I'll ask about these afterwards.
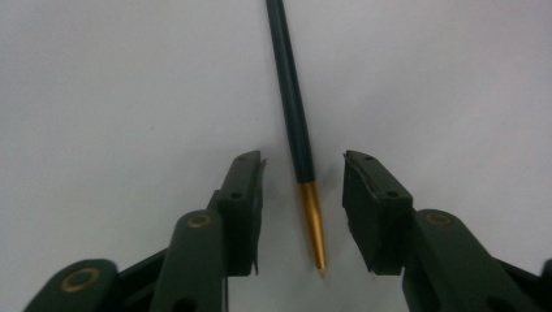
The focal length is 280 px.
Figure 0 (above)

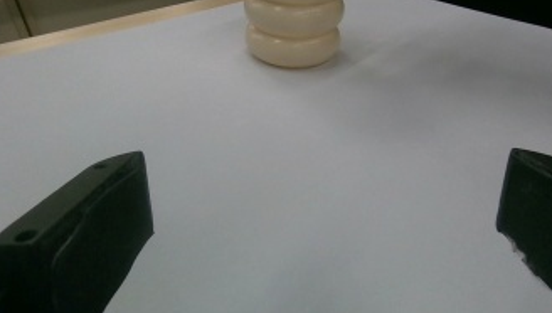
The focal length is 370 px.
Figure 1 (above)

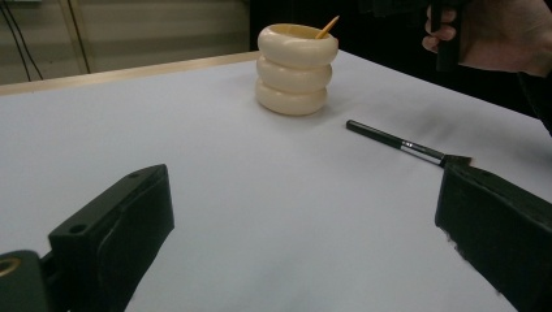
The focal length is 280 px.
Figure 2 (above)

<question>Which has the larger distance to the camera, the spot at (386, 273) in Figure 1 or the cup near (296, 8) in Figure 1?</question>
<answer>The cup near (296, 8) in Figure 1.</answer>
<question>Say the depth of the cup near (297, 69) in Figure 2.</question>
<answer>343 millimetres.</answer>
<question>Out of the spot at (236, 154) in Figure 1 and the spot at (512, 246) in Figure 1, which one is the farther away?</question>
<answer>The spot at (236, 154) in Figure 1.</answer>
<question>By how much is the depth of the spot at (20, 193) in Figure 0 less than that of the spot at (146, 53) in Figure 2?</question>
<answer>1385 millimetres.</answer>
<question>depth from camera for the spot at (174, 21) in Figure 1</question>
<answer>470 millimetres.</answer>
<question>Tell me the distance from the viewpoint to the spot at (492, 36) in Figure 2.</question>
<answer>325 millimetres.</answer>
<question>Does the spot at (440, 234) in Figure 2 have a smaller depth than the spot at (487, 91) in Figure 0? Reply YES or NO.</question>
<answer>NO.</answer>
